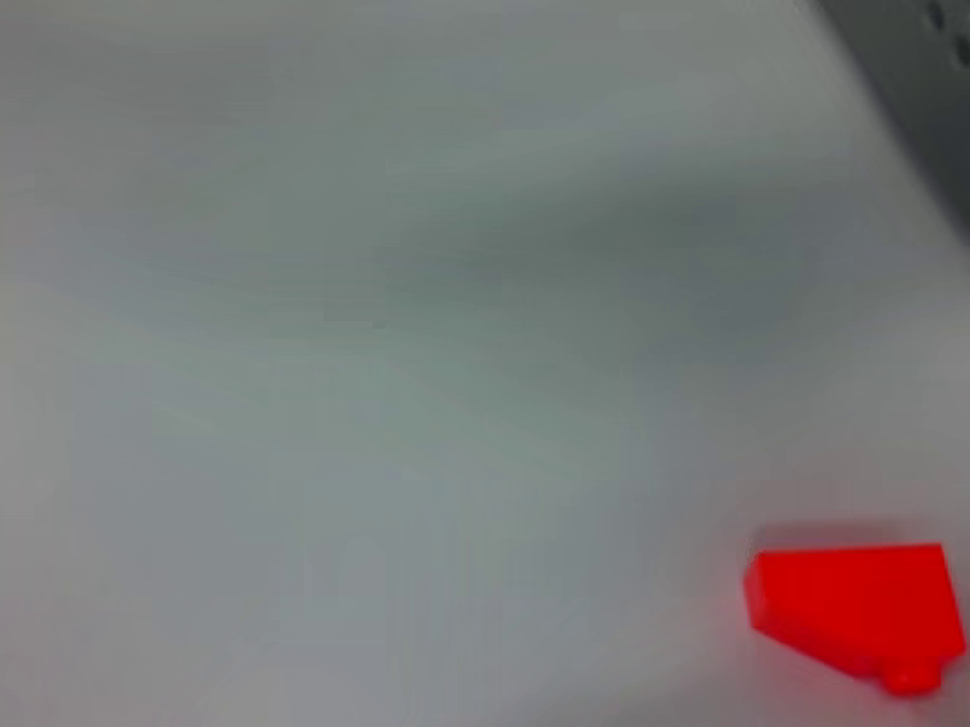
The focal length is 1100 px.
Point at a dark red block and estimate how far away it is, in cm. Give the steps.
Location: (870, 612)
Edge pixels: (852, 549), (858, 677)
Apparent size = sqrt((858 - 852)^2 + (677 - 549)^2) = 128 px
True size: about 2.3 cm
Distance = focal length * true size / apparent size = 1100 * 2.3 / 128 = 19.8 cm
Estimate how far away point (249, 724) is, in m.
0.211
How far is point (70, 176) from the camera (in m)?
0.284
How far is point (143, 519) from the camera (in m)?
0.235
